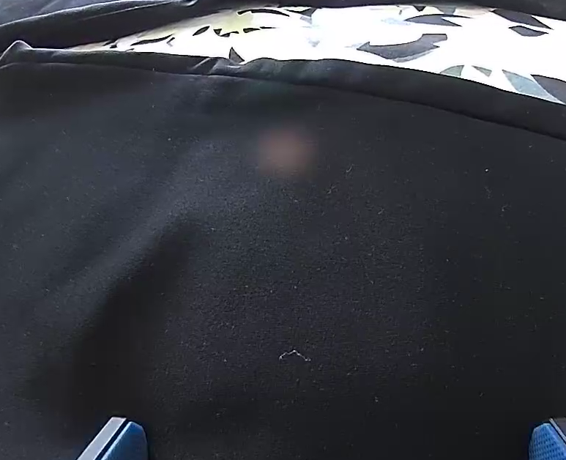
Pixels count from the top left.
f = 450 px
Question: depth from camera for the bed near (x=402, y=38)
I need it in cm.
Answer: 19.9 centimeters, roughly.

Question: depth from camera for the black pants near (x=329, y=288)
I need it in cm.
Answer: 11.5 centimeters, roughly.

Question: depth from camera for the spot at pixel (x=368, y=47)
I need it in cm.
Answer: 19.3 centimeters, roughly.

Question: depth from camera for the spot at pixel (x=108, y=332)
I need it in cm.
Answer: 11.4 centimeters, roughly.

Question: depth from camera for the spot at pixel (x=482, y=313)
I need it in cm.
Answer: 10.6 centimeters, roughly.

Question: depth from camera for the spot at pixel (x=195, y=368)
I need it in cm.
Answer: 10.6 centimeters, roughly.

